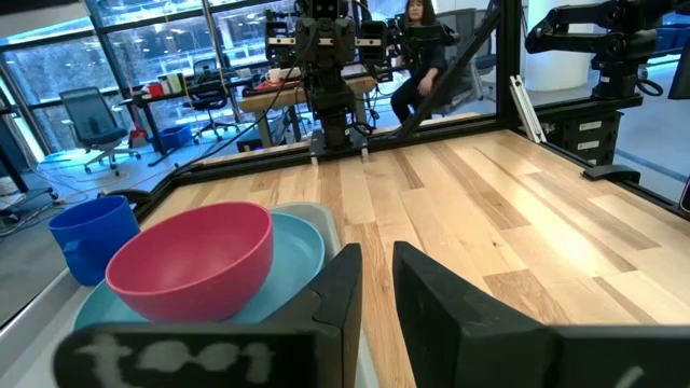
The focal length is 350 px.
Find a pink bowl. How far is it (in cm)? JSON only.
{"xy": [185, 274], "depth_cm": 37.0}
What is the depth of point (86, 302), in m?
0.36
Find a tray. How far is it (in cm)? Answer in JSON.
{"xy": [32, 334], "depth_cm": 37.8}
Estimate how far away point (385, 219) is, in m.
0.48
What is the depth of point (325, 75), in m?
0.66
